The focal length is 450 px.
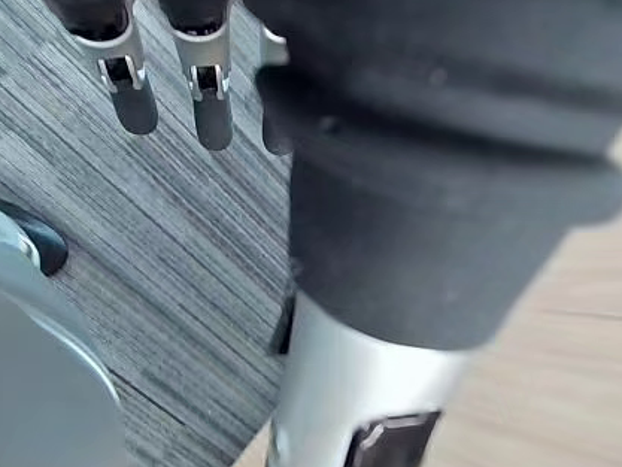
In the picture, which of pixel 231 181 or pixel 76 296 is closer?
pixel 76 296

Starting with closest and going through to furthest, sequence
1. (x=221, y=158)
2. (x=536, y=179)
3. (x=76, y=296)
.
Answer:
(x=536, y=179), (x=76, y=296), (x=221, y=158)

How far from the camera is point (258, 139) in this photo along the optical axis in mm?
675

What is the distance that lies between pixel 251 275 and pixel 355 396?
0.61 meters

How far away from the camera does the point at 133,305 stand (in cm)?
56.6

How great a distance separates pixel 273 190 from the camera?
0.69 m

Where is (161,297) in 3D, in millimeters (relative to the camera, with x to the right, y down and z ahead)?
(-198, 85, 586)

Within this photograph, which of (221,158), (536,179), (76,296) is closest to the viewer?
(536,179)

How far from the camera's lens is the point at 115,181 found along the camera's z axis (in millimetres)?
558

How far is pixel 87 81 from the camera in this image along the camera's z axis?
1.781ft

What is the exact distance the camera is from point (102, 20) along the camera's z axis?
11.2cm

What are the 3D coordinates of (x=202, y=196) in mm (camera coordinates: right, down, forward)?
(-154, -53, 622)

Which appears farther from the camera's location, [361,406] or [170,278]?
[170,278]

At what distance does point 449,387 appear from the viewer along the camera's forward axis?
2.50 inches

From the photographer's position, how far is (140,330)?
1.873 ft

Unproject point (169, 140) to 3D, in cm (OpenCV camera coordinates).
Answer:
(-19.4, -12.7, 60.0)

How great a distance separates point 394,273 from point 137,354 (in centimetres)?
58.5

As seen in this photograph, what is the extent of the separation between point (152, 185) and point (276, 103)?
0.57 m

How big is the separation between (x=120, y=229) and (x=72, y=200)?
2.61 inches

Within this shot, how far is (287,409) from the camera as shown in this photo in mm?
68

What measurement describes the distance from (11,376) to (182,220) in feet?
1.38

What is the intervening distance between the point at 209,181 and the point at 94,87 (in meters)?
0.19

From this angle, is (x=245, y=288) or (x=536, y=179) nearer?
(x=536, y=179)
